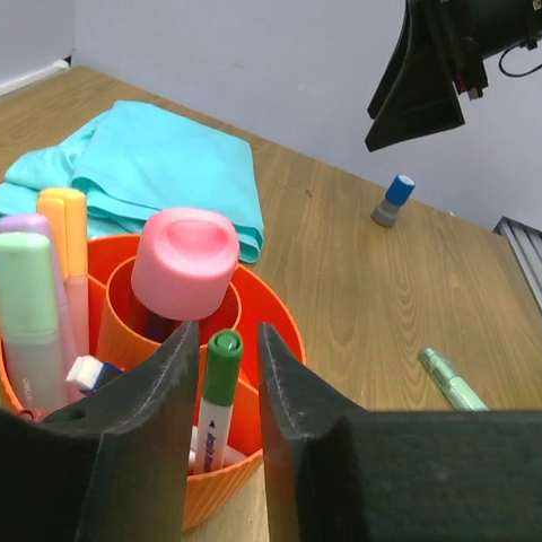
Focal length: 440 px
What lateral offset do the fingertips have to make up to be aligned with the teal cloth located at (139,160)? 10.8 centimetres left, approximately.
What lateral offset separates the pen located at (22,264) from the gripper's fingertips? About 8.2 centimetres left.
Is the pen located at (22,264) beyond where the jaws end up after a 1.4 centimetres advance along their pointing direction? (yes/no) yes
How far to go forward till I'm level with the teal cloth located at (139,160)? 31.7 centimetres or so.
